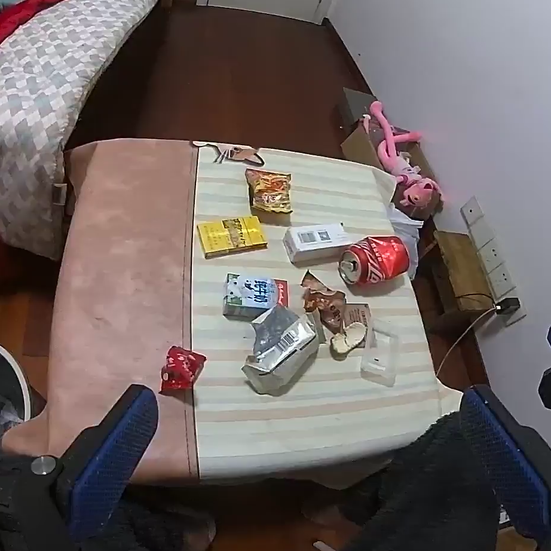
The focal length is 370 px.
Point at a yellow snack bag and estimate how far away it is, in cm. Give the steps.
Pixel: (268, 190)
Edge pixels: (249, 192), (290, 192)
Size in the image = 290 - 249 = 41 px
Actual size ≈ 7.0 cm
Depth = focal length × actual size / size in the image = 370 × 7.0 / 41 = 63.2 cm
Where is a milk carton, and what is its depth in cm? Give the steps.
Pixel: (253, 295)
Edge pixels: (224, 293), (288, 301)
Size in the image = √((288 - 224)² + (301 - 293)²) = 64 px
Actual size ≈ 8.6 cm
Depth = focal length × actual size / size in the image = 370 × 8.6 / 64 = 49.7 cm
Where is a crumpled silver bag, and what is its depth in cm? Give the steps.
Pixel: (281, 352)
Edge pixels: (248, 383), (300, 317)
Size in the image = √((300 - 248)² + (383 - 317)²) = 84 px
Actual size ≈ 10.7 cm
Depth = focal length × actual size / size in the image = 370 × 10.7 / 84 = 47.1 cm
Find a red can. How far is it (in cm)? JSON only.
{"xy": [376, 260], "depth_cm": 56.0}
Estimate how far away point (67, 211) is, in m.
0.66
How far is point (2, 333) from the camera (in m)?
0.70
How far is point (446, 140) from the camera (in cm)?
123.4
